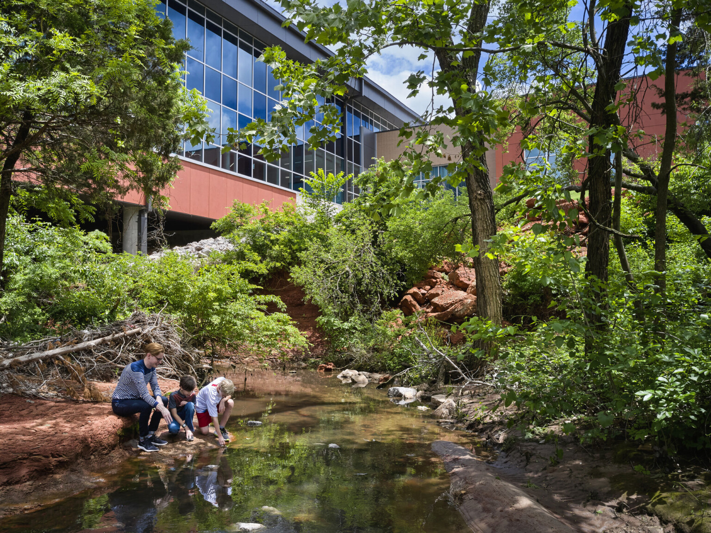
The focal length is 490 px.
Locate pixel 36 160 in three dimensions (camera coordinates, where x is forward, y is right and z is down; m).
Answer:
(9.02, -5.85, -1.94)

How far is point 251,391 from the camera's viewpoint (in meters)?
11.3

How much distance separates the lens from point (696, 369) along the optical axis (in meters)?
3.70

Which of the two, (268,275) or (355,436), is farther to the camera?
(268,275)

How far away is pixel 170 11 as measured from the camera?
21.5 meters

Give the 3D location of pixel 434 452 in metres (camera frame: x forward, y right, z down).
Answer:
(6.41, 1.03, 2.42)

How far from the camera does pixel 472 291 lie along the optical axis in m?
14.9

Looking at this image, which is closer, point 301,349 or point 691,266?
point 691,266

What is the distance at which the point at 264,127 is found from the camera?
12.9 feet

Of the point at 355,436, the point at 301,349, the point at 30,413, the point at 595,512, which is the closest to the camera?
the point at 595,512

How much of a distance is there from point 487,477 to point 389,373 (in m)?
8.87

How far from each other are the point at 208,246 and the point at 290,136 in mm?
19728

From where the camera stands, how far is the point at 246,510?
4.34 meters

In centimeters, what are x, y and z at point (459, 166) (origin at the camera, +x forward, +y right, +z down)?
(414, 88, -84)

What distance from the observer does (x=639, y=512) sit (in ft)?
12.8

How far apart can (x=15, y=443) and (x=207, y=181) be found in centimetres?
1877

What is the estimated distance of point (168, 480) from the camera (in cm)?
512

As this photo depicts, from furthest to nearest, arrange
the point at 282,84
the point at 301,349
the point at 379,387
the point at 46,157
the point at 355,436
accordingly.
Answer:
the point at 301,349 > the point at 379,387 > the point at 46,157 > the point at 355,436 > the point at 282,84

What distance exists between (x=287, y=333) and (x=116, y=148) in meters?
5.75

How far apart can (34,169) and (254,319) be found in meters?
5.43

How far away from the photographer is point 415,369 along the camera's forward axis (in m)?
11.5

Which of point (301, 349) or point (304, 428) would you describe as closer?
point (304, 428)

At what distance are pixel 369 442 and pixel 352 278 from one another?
30.2 feet
